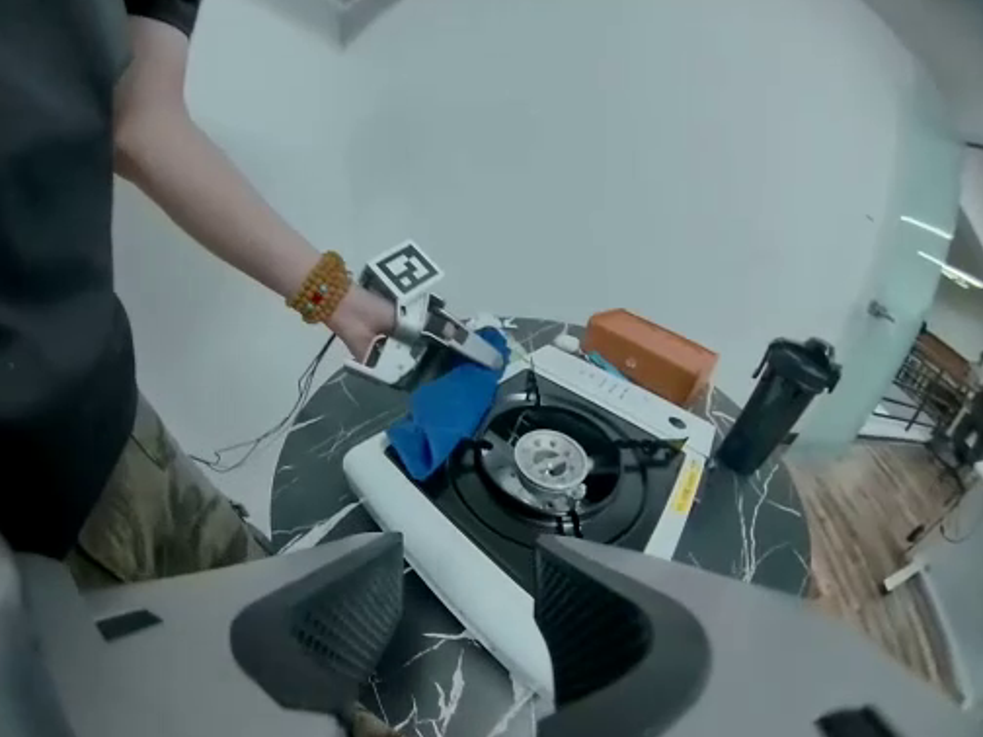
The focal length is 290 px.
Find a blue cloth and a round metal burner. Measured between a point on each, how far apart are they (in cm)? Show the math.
Blue cloth: at (422, 437), depth: about 27.1 cm
Round metal burner: at (552, 463), depth: about 25.7 cm
Gap in the image plane: about 12.2 cm
Depth gap = 27.1 - 25.7 = 1.4 cm
Total distance = sqrt(gap in the image plane^2 + depth gap^2) = sqrt(12.2^2 + 1.4^2) = 12.3 cm
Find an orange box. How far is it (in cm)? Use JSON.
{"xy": [669, 365], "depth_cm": 45.6}
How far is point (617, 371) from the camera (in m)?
0.537
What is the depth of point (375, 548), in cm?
9.2
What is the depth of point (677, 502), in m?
0.224
